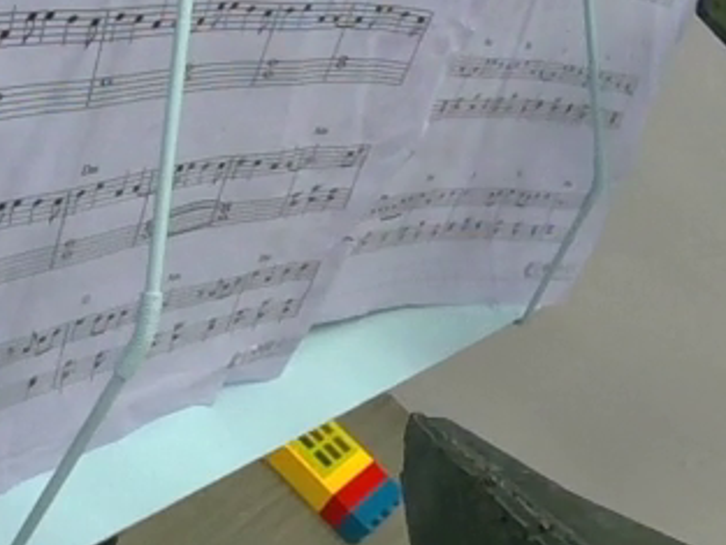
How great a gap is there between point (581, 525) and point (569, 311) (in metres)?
0.864

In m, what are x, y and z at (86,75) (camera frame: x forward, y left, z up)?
(0.196, 0.055, 0.040)

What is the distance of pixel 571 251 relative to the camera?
477 millimetres

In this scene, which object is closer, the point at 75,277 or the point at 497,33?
the point at 75,277

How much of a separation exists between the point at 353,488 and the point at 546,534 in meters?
0.811

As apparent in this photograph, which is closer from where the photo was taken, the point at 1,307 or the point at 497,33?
the point at 1,307

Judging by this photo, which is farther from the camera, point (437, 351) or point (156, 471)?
point (437, 351)

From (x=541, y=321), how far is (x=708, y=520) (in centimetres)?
22.3

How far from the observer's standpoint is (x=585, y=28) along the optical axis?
391 mm

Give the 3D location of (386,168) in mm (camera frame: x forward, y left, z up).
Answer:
(308, -6, 31)

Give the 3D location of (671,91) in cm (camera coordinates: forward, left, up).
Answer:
(83.8, -23.4, 14.0)

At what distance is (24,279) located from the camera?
216 millimetres

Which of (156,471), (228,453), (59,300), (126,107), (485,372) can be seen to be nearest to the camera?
(126,107)

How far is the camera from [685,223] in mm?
867

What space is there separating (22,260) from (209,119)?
57mm

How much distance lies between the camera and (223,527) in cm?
83.5

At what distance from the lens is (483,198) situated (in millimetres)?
415

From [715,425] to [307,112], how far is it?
2.412 feet

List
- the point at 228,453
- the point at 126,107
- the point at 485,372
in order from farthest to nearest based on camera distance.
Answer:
the point at 485,372
the point at 228,453
the point at 126,107

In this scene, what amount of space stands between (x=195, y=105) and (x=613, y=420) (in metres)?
0.791

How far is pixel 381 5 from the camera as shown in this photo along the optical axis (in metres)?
0.260

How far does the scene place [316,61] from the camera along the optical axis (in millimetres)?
256

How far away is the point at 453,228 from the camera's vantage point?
0.409m
